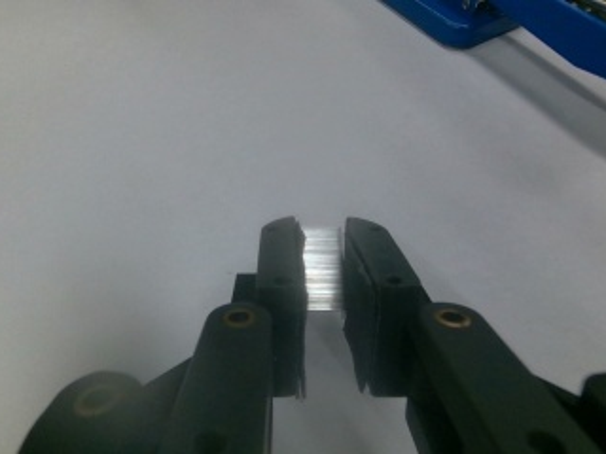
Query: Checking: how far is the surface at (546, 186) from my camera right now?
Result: approximately 150 millimeters
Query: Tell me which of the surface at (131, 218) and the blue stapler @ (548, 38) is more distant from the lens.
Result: the blue stapler @ (548, 38)
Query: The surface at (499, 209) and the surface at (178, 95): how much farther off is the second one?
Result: approximately 30 millimeters
